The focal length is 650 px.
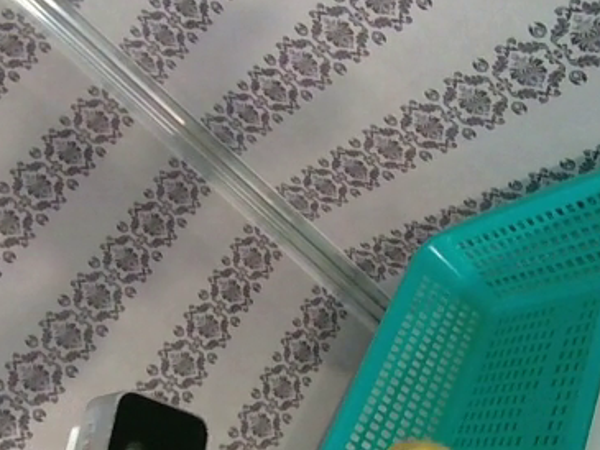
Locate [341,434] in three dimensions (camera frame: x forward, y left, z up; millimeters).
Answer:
(605, -39, -198)

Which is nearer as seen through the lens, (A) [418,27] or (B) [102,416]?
(B) [102,416]

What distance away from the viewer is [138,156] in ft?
2.700

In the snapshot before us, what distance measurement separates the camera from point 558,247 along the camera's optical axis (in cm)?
64.9

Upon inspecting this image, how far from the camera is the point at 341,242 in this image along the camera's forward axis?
0.909 meters

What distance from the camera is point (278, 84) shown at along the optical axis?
0.748m

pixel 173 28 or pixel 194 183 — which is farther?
pixel 194 183

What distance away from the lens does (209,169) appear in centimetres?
86.4

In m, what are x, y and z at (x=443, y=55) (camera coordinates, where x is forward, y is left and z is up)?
(0.633, -0.131, 0.157)

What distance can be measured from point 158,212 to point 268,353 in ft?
0.775

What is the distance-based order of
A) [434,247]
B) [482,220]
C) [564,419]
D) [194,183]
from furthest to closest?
[194,183] > [434,247] > [482,220] > [564,419]

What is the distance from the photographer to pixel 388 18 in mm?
629

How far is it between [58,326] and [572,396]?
0.528 m

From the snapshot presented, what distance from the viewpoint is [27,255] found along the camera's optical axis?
709mm

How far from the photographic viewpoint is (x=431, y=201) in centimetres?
77.6

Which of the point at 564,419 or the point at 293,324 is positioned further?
the point at 293,324

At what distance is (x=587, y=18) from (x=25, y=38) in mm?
608

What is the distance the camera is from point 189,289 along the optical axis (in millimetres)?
815

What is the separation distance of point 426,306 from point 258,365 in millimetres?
252

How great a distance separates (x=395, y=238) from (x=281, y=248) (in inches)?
6.27

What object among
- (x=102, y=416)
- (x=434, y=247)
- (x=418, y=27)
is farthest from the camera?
(x=434, y=247)

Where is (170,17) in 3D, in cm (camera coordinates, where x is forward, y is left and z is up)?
(74.5, 14.9, 23.6)

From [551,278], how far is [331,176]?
0.925 ft
